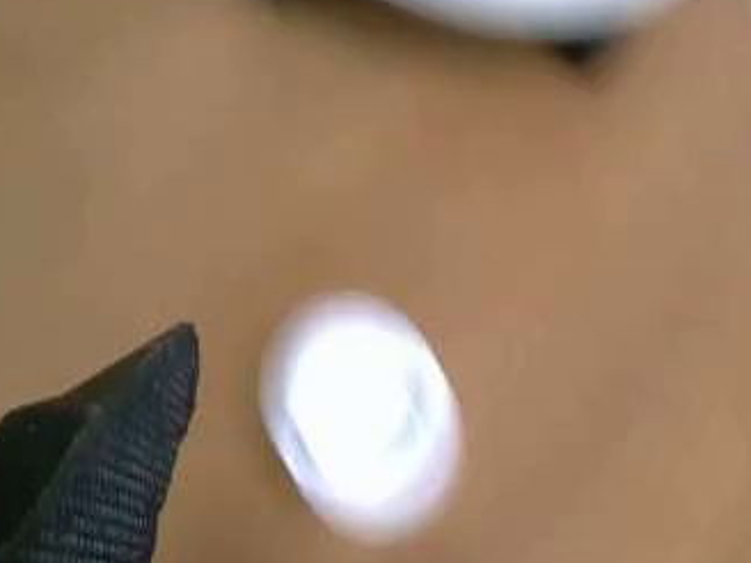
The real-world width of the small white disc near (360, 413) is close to 9.4 cm.
